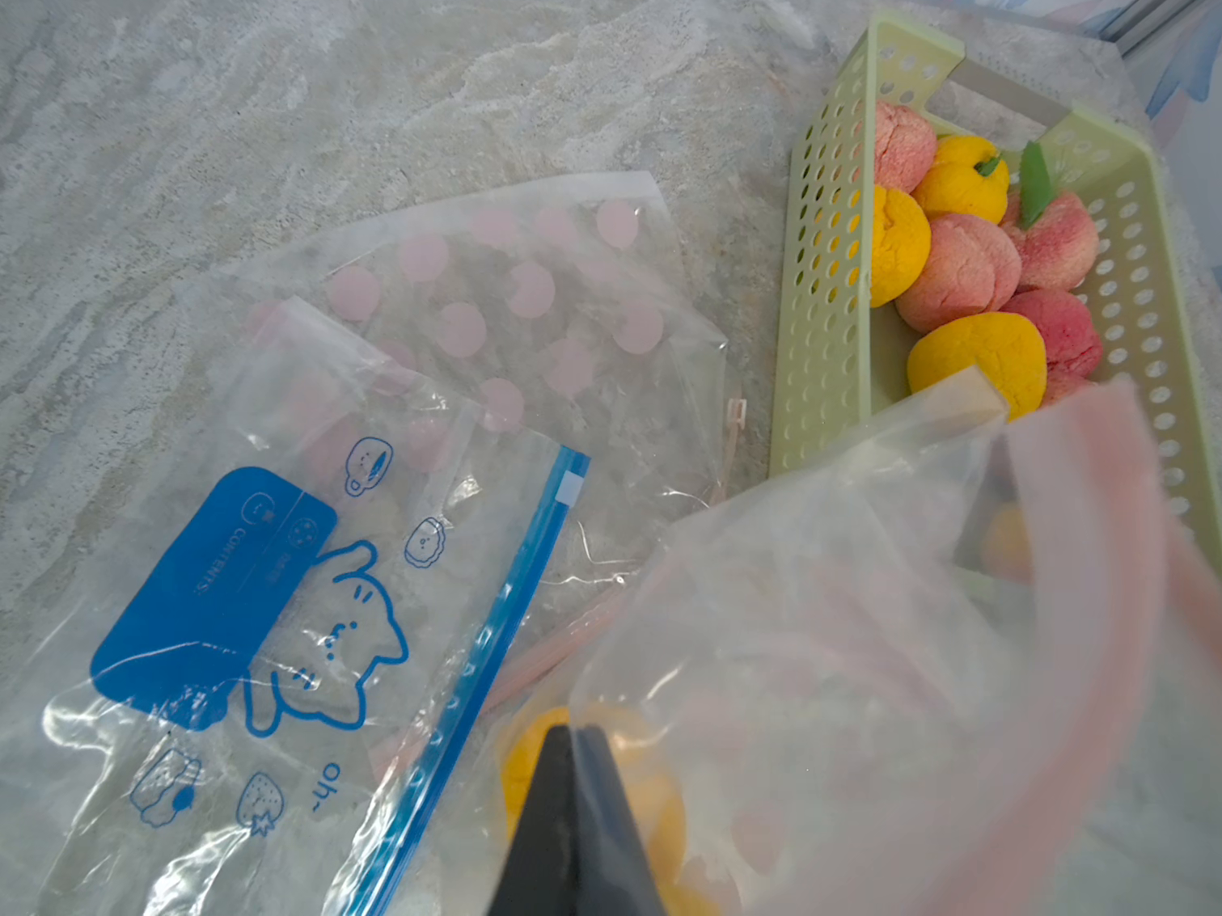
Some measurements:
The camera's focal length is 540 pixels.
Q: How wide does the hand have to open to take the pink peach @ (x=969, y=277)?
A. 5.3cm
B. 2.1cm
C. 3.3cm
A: A
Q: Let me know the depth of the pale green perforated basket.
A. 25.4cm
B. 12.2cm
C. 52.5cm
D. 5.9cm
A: A
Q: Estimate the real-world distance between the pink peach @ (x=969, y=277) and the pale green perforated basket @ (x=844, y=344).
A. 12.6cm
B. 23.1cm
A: A
